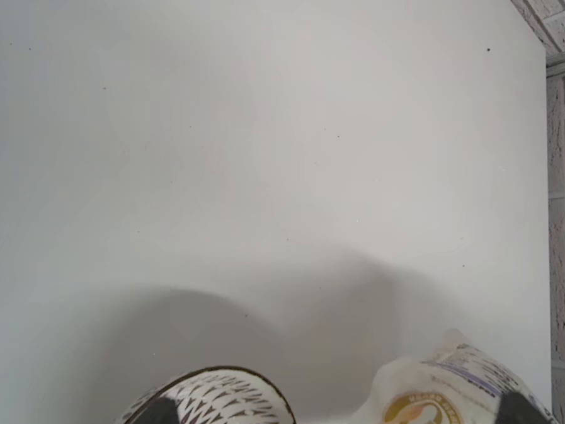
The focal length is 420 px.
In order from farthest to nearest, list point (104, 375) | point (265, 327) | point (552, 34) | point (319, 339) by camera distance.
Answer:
point (552, 34) > point (319, 339) > point (265, 327) > point (104, 375)

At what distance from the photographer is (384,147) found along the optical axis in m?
0.387

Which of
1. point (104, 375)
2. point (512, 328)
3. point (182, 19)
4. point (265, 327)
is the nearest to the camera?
point (104, 375)

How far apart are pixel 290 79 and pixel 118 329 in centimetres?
19.5

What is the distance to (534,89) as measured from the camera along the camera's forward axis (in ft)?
2.100

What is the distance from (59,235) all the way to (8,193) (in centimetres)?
2.9

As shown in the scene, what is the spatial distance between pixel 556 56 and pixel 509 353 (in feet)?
1.747

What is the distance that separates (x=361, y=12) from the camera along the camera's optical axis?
0.382 m

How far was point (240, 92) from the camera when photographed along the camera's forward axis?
0.974 feet

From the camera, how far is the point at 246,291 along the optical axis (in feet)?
0.958

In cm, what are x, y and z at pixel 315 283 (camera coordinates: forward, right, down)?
(32.7, 2.7, 5.0)

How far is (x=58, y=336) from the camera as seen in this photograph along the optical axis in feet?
0.756

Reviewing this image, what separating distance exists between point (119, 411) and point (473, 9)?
0.573 m

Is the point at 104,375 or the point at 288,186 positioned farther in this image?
the point at 288,186

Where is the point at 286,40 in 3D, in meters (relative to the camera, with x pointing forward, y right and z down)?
(0.325, 0.004, -0.126)

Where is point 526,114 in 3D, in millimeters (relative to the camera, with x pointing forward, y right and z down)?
(608, 384, -141)

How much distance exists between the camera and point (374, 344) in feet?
1.185

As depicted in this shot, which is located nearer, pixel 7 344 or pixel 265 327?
pixel 7 344

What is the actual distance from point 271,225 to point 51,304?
133 millimetres

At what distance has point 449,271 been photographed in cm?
43.7

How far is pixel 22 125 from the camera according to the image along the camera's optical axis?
0.736ft

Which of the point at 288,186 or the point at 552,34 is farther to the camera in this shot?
the point at 552,34

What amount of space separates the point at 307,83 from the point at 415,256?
0.616 feet
